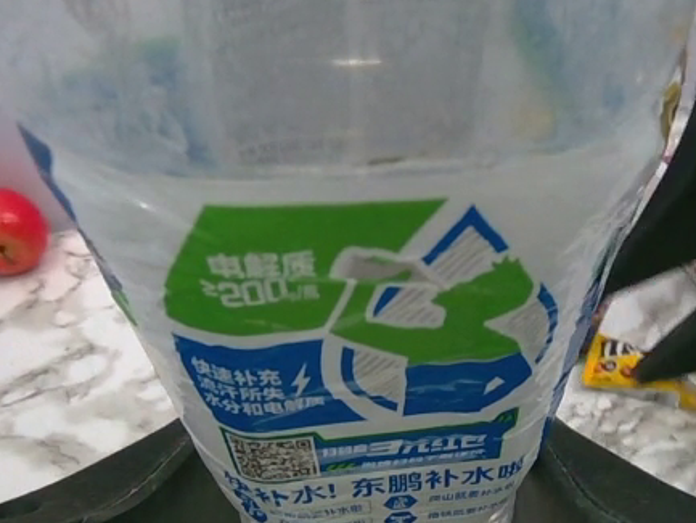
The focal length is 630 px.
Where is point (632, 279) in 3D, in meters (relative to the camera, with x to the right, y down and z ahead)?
(0.139, 0.008, 0.297)

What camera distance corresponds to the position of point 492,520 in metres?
0.100

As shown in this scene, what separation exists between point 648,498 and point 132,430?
511mm

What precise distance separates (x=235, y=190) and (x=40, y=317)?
0.630m

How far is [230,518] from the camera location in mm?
116

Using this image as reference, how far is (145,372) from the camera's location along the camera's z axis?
1.855ft

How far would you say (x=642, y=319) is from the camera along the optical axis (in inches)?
23.47

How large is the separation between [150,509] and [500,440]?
4.7 centimetres

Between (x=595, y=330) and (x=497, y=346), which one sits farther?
(x=595, y=330)

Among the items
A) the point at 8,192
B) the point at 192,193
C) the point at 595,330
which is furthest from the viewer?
the point at 8,192

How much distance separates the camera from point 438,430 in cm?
7.2

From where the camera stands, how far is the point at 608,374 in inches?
20.77

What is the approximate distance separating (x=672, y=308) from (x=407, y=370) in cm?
63.2

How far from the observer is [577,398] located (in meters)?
0.535

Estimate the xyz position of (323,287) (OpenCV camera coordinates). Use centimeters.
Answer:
(-0.2, 0.2, 5.3)

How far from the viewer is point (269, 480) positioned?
0.265 ft

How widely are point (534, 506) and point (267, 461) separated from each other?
46 millimetres

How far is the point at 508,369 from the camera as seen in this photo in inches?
2.53

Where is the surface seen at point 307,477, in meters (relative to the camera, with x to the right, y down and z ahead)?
(-0.005, 0.027, 0.079)

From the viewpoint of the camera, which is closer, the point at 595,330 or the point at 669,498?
the point at 669,498

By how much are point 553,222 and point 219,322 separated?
0.030m

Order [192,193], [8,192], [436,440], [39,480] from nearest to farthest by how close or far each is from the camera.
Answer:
[192,193] < [436,440] < [39,480] < [8,192]
